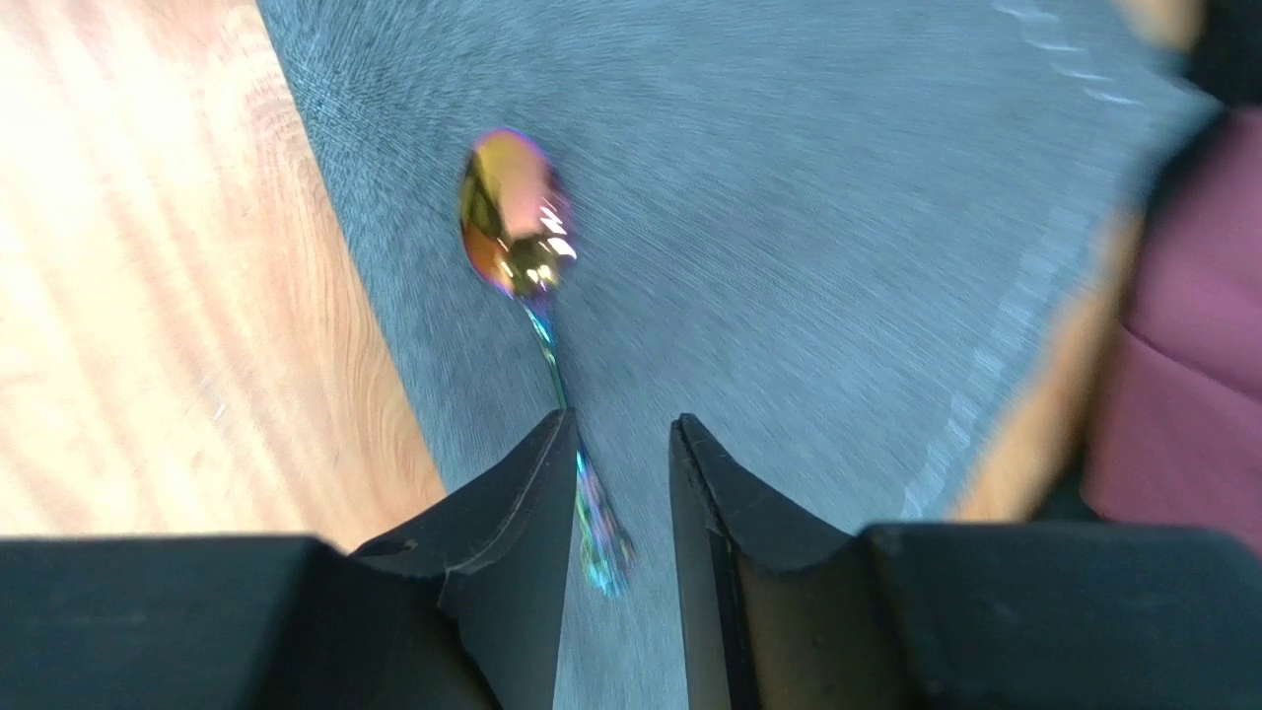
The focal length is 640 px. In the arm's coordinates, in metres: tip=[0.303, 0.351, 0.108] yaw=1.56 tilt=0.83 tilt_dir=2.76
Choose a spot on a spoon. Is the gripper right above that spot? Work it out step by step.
Spoon: at (515, 205)
Going straight down, the gripper lands at: (544, 377)
Error right in the picture ~ -0.011 m
Error up in the picture ~ 0.057 m
Picture right, in the arm's axes = (cos(yaw), sin(yaw)) = (cos(1.56), sin(1.56)) = (0.011, 1.000)
Picture up, in the arm's axes = (-sin(yaw), cos(yaw)) = (-1.000, 0.011)
Move = error right * picture right + error up * picture up = -0.011 * (0.011, 1.000) + 0.057 * (-1.000, 0.011) = (-0.057, -0.010) m
Goal = tip + move = (0.303, 0.351) + (-0.057, -0.010) = (0.246, 0.341) m
Length of the move = sqrt((-0.057)**2 + (-0.010)**2) = 0.058 m
Lined up (within 0.02 m)? 0.058 >= 0.02, so no
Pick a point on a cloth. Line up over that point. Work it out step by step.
Cloth: at (843, 161)
Going straight down, the gripper lands at: (544, 377)
Error right in the picture ~ 0.114 m
Error up in the picture ~ 0.076 m
Picture right, in the arm's axes = (cos(yaw), sin(yaw)) = (cos(1.56), sin(1.56)) = (0.011, 1.000)
Picture up, in the arm's axes = (-sin(yaw), cos(yaw)) = (-1.000, 0.011)
Move = error right * picture right + error up * picture up = 0.114 * (0.011, 1.000) + 0.076 * (-1.000, 0.011) = (-0.075, 0.115) m
Goal = tip + move = (0.303, 0.351) + (-0.075, 0.115) = (0.228, 0.466) m
Length of the move = sqrt((-0.075)**2 + 0.115**2) = 0.137 m
Lined up before moving (within 0.02 m)? 0.137 >= 0.02, so no
